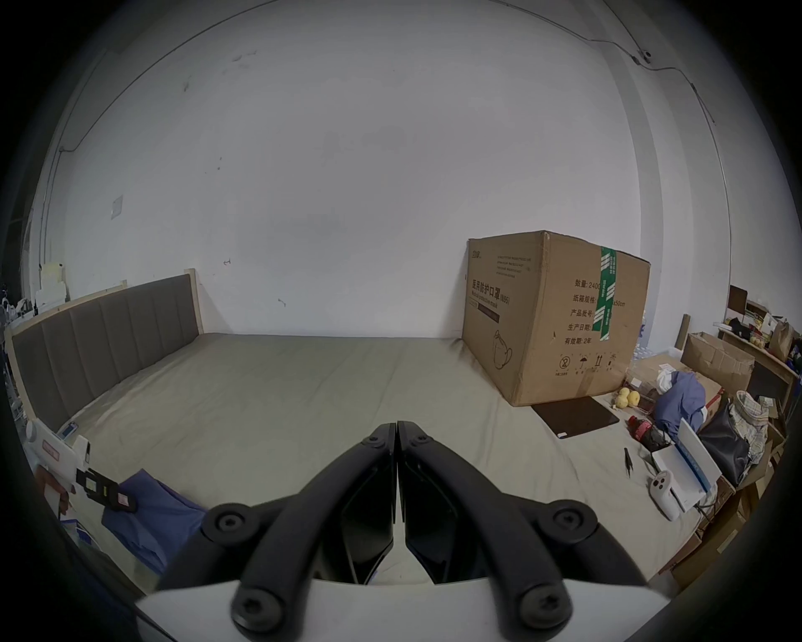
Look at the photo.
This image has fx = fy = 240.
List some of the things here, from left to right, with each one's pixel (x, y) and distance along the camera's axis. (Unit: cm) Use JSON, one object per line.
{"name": "large cardboard box", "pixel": [549, 316], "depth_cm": 55.1}
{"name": "dark brown flat board", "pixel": [568, 418], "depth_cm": 54.3}

